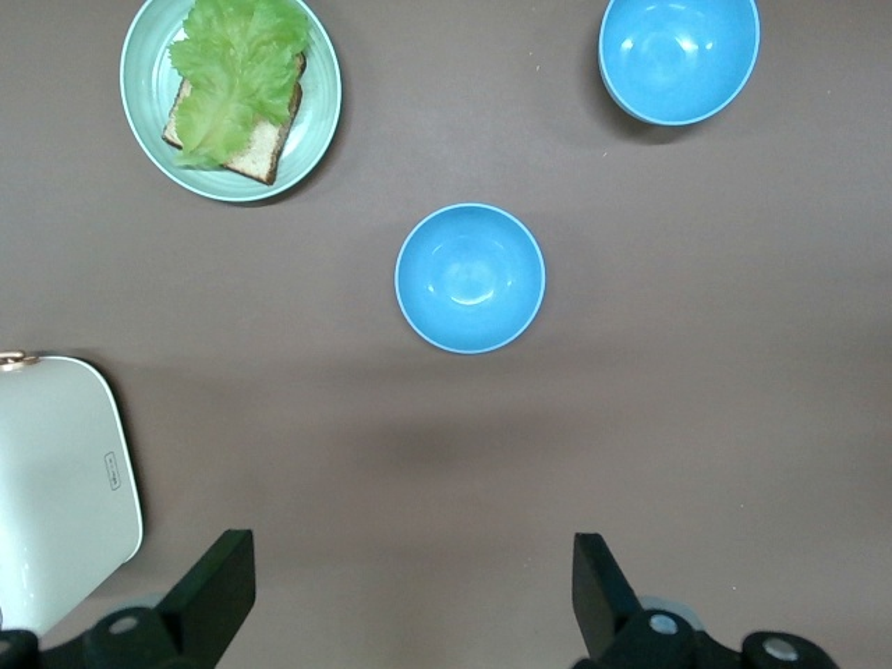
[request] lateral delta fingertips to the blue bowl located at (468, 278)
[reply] Right 2.8 cm.
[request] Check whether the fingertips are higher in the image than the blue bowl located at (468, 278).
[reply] No.
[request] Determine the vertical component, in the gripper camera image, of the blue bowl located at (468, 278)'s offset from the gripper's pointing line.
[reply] Up 9.1 cm.
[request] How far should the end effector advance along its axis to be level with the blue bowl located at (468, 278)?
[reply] 37.0 cm.
